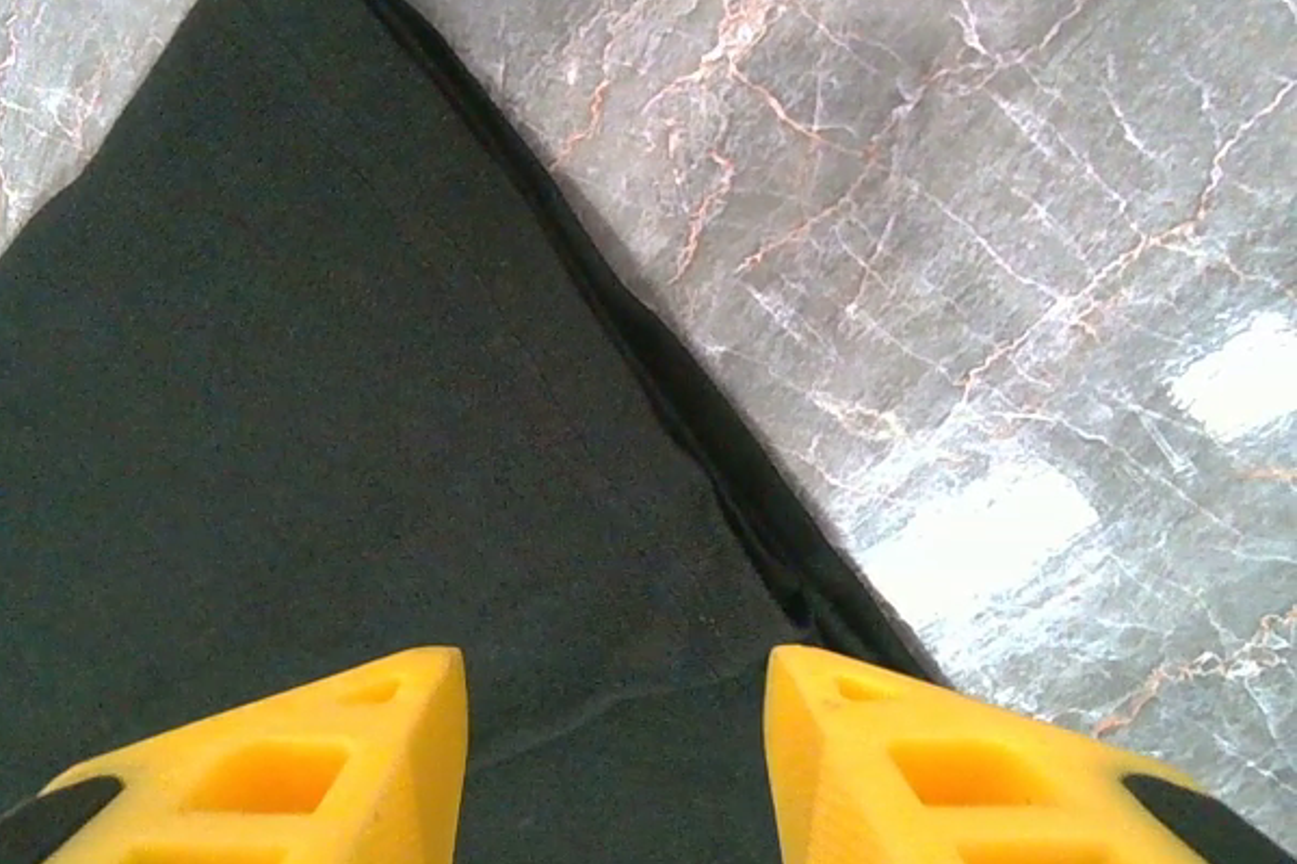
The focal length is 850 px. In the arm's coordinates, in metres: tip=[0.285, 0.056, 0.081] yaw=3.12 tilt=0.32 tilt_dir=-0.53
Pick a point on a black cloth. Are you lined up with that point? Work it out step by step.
Black cloth: at (304, 401)
Spot straight below the gripper: (716, 457)
Offset right in the image ~ -0.085 m
Offset up in the image ~ 0.003 m
Image right, in the arm's axes = (cos(yaw), sin(yaw)) = (cos(3.12), sin(3.12)) = (-1.000, 0.022)
Image up, in the arm's axes = (-sin(yaw), cos(yaw)) = (-0.022, -1.000)
Move = offset right * image right + offset up * image up = -0.085 * (-1.000, 0.022) + 0.003 * (-0.022, -1.000) = (0.085, -0.005) m
Target = tip + move = (0.285, 0.056) + (0.085, -0.005) = (0.370, 0.051) m
Length of the move = sqrt(0.085**2 + (-0.005)**2) = 0.085 m
Lined up (within 0.02 m)? 0.085 >= 0.02, so no
